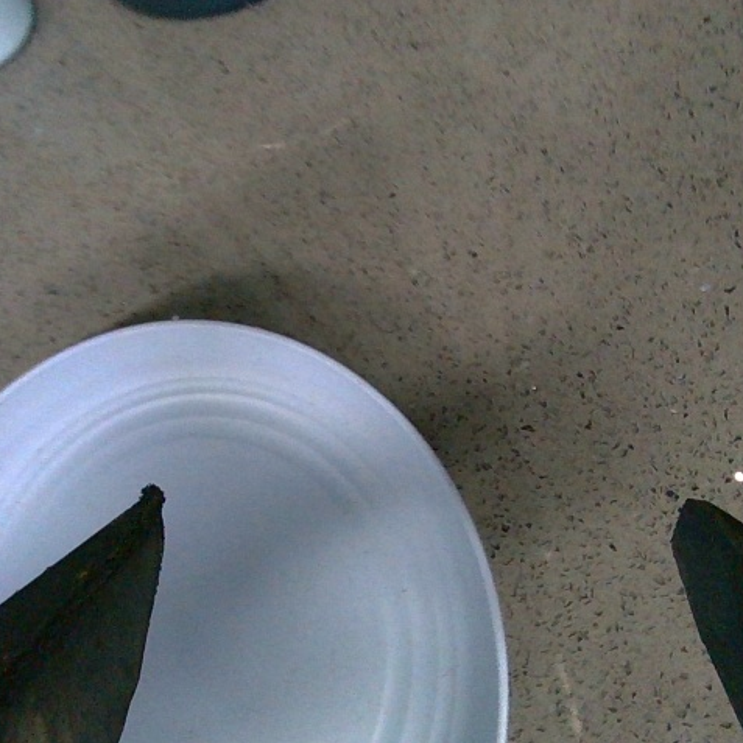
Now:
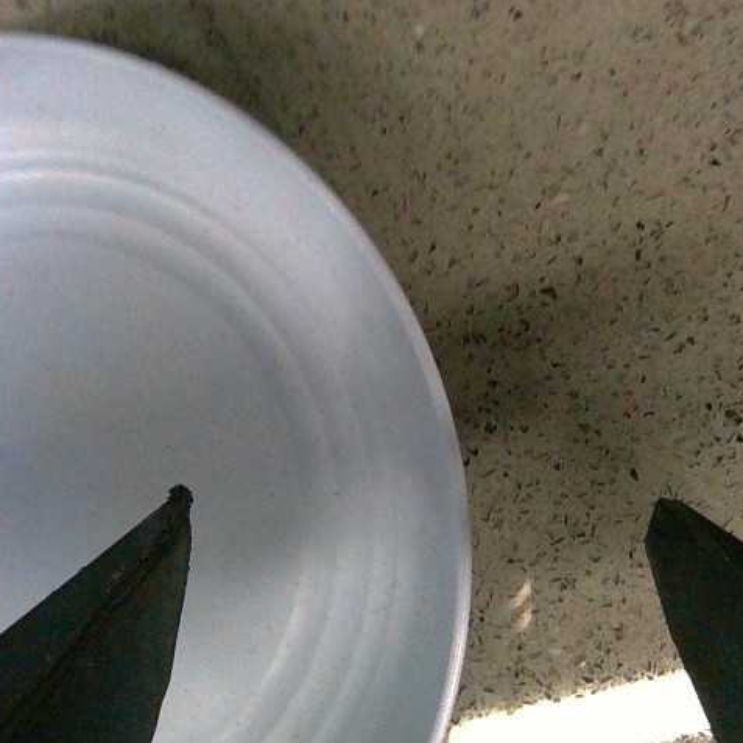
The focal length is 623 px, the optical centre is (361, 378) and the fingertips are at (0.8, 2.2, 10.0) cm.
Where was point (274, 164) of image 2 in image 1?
[319, 365]
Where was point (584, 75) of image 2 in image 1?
[524, 285]
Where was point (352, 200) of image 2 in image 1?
[386, 386]
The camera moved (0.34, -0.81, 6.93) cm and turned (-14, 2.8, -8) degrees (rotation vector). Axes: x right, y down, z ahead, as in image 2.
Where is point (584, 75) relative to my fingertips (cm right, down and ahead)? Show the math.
Match in image 1: (524, 285)
Lens distortion: small
With the camera's turn undone = (524, 285) rotated by (14, -2.8, 8) degrees = (524, 146)
Shift in y = 146 − 75 = 71 px
Pixels from centre = 146 − 378 = -232 px
Depth = (focal length × move down − pixels from centre × move ahead) / shift = (623 × (-0.81) − (-232) × 6.93) / 71 = (-504.63 − (-1607.76)) / 71 = 1103.13 / 71 = 15.5 cm
Right of the camera = (x − centre x) × depth / focal length = (584 − 361) × 15.5 / 623 = 5.5 cm
Down from the camera = (y − centre y) × depth / focal length = (75 − 378) × 15.5 / 623 = -7.5 cm
From the fingertips = (right, down, depth) − fingertips = (5.5, -7.5, 15.5) − (0.8, 2.2, 10.0) = (4.7, -9.7, 5.5) cm
Is that point where the fingertips would close? no
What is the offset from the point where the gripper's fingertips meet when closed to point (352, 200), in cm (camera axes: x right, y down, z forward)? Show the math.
Match in image 1: (386, 386)
Lens distortion: small
With the camera's turn undone = (386, 386) rotated by (14, -2.8, 8) degrees = (365, 233)
Shift in y = 233 − 200 = 33 px
Pixels from centre = 233 − 378 = -145 px
Depth = (focal length × move down − pixels from centre × move ahead) / shift = (623 × (-0.81) − (-145) × 6.93) / 33 = (-504.63 − (-1004.85)) / 33 = 500.22 / 33 = 15.2 cm
Right of the camera = (x − centre x) × depth / focal length = (352 − 361) × 15.2 / 623 = -0.2 cm
Down from the camera = (y − centre y) × depth / focal length = (200 − 378) × 15.2 / 623 = -4.3 cm
From the fingertips = (right, down, depth) − fingertips = (-0.2, -4.3, 15.2) − (0.8, 2.2, 10.0) = (-1.0, -6.5, 5.2) cm
Is that point where the fingertips would close? no
